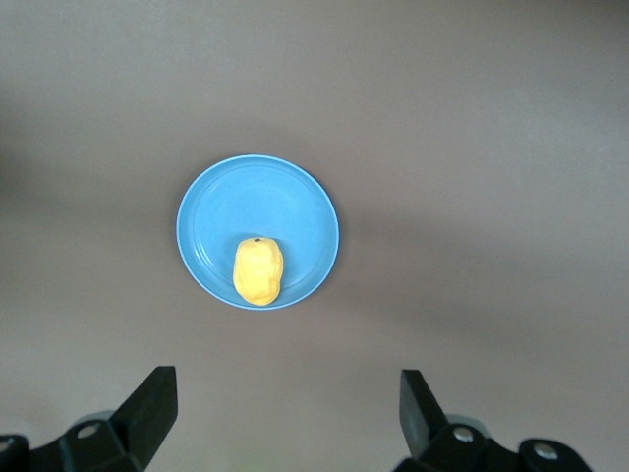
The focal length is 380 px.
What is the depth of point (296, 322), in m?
0.523
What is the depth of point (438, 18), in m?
0.419
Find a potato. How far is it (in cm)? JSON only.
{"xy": [258, 271], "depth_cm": 44.8}
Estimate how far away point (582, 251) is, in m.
0.494
